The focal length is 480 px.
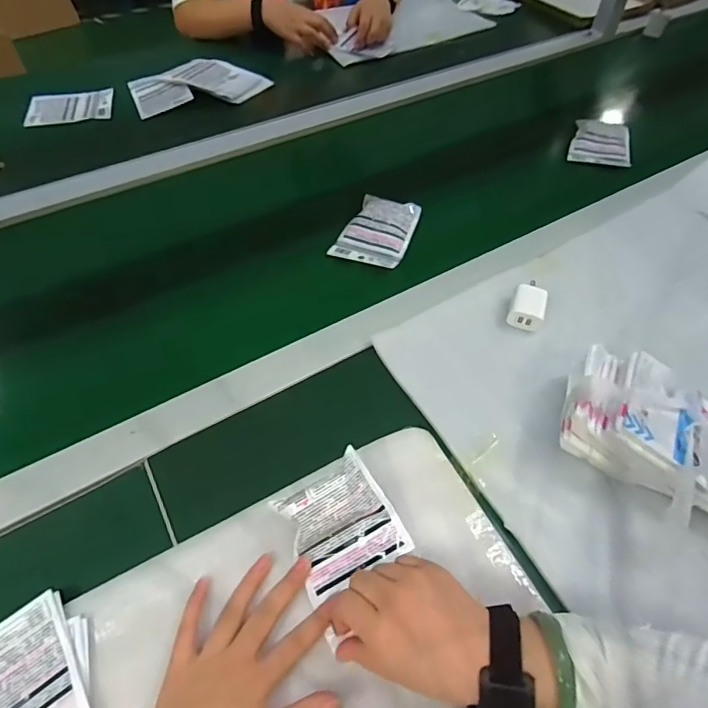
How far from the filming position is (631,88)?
1.546 metres

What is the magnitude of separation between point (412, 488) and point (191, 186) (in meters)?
1.072

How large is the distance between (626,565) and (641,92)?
5.552 ft

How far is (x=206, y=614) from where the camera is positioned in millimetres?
410

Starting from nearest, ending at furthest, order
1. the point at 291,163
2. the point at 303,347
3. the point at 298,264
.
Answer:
the point at 303,347 → the point at 298,264 → the point at 291,163

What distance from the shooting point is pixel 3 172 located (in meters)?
0.754

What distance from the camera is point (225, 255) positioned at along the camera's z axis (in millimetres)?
611

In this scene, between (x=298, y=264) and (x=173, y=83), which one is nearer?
(x=298, y=264)

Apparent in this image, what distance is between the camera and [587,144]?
784 mm

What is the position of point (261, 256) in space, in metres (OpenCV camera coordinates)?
(-0.119, -0.126, 0.624)

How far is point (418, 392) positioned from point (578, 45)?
0.996 metres

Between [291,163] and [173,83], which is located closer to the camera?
[173,83]

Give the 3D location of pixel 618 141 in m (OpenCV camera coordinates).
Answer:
(0.450, -0.361, 0.783)

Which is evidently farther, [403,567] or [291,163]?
[291,163]

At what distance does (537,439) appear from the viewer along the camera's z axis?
493mm

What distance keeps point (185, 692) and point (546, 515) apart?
0.323 meters

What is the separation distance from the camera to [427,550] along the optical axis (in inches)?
17.74

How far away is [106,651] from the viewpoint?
0.393 metres

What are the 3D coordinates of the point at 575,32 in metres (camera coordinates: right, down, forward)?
(0.495, -0.716, 1.021)

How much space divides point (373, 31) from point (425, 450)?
35.15 inches

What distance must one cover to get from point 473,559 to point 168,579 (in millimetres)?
265

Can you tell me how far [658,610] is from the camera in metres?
0.404

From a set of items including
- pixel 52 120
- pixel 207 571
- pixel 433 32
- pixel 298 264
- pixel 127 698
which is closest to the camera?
pixel 127 698
